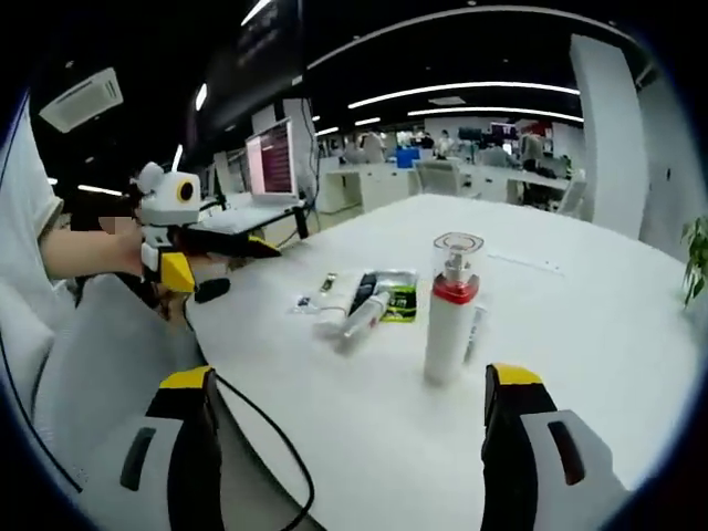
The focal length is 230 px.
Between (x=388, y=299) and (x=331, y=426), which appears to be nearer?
(x=331, y=426)

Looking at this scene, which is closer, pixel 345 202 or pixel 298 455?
pixel 298 455

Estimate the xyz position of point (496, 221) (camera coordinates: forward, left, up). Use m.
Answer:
(0.685, -0.505, 0.155)

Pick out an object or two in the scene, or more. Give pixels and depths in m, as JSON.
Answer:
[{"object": "laptop", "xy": [273, 164], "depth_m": 0.643}, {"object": "silver tube", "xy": [366, 310], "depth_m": 0.337}]

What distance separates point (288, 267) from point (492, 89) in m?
6.144

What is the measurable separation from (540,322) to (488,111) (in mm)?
6647

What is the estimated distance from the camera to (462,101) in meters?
4.425

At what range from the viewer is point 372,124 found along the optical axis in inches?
200.57

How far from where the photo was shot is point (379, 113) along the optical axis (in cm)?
495.5

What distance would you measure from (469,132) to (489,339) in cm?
590.1

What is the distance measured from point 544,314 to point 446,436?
0.868 feet

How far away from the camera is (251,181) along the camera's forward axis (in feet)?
2.622

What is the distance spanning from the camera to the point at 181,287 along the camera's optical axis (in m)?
0.170

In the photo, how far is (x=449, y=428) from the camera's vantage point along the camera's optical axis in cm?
18.1

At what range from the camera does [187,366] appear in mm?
288

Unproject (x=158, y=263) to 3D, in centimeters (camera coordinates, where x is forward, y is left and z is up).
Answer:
(17.5, 18.8, 0.3)

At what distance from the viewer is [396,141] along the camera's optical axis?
515.6cm

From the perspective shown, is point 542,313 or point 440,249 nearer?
point 440,249
